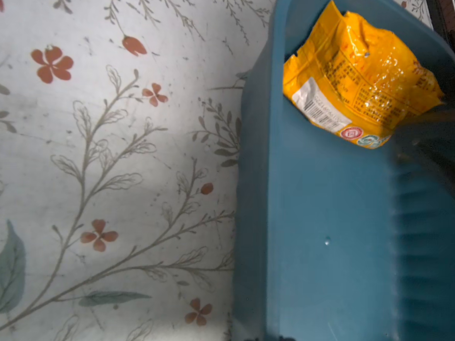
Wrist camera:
Determine the physical width of the orange-yellow bag. Say it as you would aloud.
=> eighty-three millimetres
